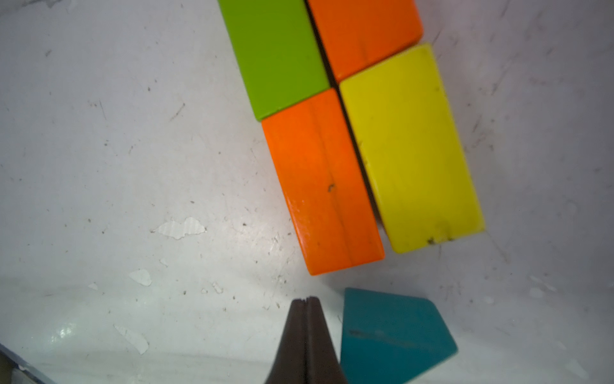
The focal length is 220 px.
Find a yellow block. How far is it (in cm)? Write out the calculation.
Location: (395, 100)
Edges: (383, 61), (438, 242)
Apparent size = √((438 − 383)² + (242 − 61)²) = 189 px
Real size ≈ 5.9 cm
Depth = focal length × real size ÷ apparent size = 220 × 5.9 ÷ 189 = 6.9 cm
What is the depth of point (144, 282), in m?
0.144
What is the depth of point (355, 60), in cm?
7.2
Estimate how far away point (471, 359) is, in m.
0.103
